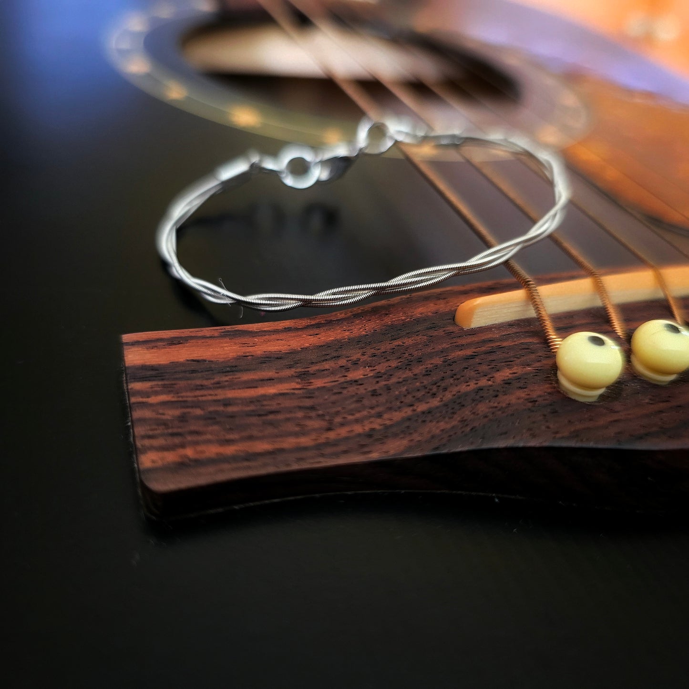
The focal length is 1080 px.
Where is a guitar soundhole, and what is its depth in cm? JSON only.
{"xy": [317, 92], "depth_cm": 25.1}
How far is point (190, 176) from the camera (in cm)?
19.8
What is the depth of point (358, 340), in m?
0.154
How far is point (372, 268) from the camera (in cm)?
17.9
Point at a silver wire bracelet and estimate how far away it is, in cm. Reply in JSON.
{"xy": [334, 170], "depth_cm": 19.6}
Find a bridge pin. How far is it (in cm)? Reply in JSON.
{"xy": [588, 365], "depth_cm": 14.4}
